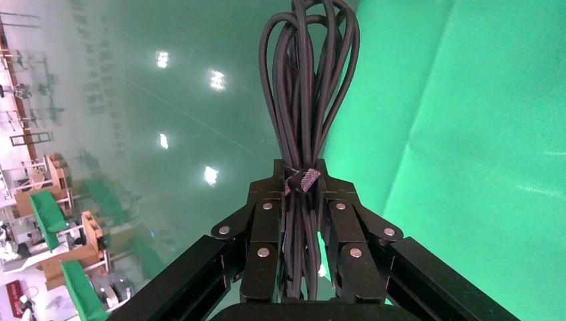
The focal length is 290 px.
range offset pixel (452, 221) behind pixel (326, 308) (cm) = 28.8
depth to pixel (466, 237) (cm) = 35.0
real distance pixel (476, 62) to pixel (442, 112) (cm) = 6.0
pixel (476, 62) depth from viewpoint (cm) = 30.0
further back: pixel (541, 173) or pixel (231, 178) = pixel (231, 178)
